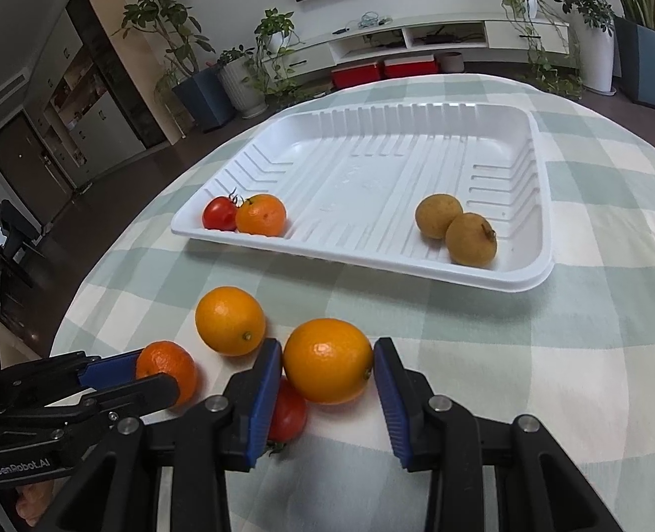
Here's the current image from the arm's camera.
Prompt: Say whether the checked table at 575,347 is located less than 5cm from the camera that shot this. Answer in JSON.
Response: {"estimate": false}

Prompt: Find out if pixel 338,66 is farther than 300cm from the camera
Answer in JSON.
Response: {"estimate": false}

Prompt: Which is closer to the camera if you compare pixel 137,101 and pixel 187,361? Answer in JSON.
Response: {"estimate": "pixel 187,361"}

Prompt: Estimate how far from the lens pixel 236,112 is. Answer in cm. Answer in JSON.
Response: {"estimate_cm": 234.2}

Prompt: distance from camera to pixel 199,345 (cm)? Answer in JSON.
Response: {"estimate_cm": 18.0}

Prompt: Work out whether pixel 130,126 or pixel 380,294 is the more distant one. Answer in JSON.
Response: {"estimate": "pixel 130,126"}

